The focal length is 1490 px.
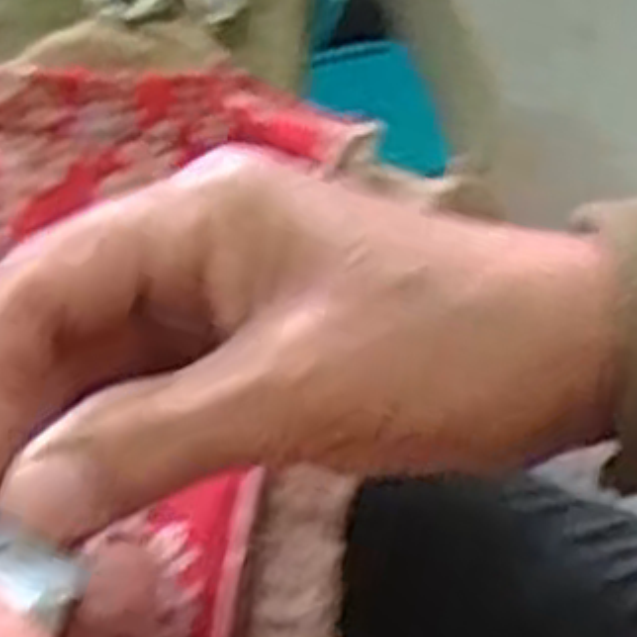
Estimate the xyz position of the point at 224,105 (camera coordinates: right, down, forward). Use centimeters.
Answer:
(-2.6, -5.9, 41.1)

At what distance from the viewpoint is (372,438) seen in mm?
281

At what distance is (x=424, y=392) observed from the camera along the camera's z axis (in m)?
0.279

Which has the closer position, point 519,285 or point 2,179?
point 519,285

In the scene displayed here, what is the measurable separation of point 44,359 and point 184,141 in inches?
5.02

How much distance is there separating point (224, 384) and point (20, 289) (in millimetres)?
45

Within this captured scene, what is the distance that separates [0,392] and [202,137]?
5.31 inches

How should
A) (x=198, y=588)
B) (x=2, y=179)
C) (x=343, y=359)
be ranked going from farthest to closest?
1. (x=2, y=179)
2. (x=198, y=588)
3. (x=343, y=359)

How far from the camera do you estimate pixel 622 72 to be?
1.269m

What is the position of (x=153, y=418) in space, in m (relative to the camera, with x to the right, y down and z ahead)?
(-0.030, 0.018, 0.280)

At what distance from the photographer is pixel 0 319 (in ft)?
0.952

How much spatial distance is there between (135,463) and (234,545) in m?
0.080

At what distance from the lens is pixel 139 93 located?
0.409m

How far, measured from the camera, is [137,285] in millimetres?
291

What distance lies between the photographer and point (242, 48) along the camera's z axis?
0.436m

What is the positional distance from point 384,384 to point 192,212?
49 mm

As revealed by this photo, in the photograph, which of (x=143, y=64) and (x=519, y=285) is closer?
(x=519, y=285)

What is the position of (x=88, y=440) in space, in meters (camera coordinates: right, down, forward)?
(-0.042, 0.022, 0.281)

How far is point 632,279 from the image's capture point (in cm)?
29.1

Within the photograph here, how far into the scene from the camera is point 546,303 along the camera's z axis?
28.6 centimetres

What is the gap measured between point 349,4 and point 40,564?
2.782 ft

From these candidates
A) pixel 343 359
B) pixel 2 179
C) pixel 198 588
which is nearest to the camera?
pixel 343 359
